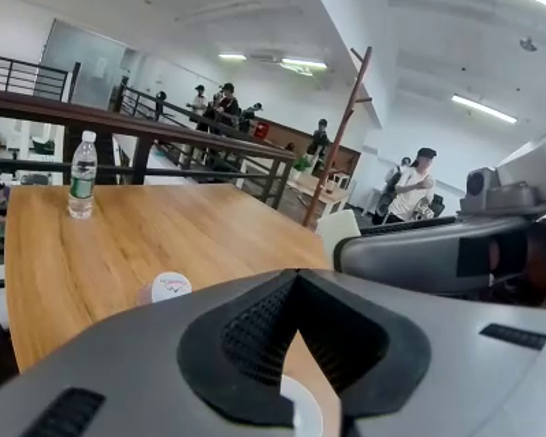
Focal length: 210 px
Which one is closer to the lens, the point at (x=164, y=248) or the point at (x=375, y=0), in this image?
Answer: the point at (x=164, y=248)
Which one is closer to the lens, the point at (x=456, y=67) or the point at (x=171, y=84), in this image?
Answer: the point at (x=456, y=67)
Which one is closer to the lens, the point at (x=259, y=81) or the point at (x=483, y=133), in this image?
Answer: the point at (x=483, y=133)
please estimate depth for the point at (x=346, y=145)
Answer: around 4.4 m
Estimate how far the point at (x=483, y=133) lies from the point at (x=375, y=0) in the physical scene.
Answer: around 3.8 m
